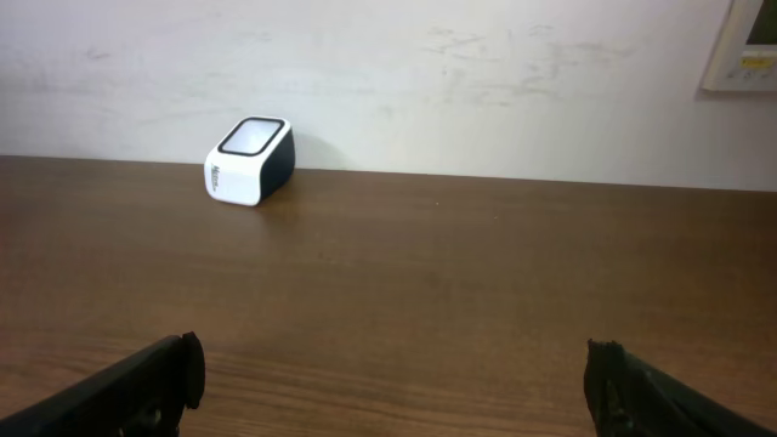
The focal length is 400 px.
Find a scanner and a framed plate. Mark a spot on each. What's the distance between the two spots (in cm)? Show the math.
Scanner: pixel (250, 160), depth ~ 51.3 cm
Framed plate: pixel (743, 49), depth ~ 48.4 cm
Gap across the image ~ 63.3 cm
Depth gap = 51.3 - 48.4 = 2.9 cm
Distance = sqrt(gap across the image**2 + depth gap**2) = sqrt(63.3**2 + 2.9**2) = 63.4 cm
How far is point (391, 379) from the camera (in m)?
0.292
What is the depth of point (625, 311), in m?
0.355
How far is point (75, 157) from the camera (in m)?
0.706
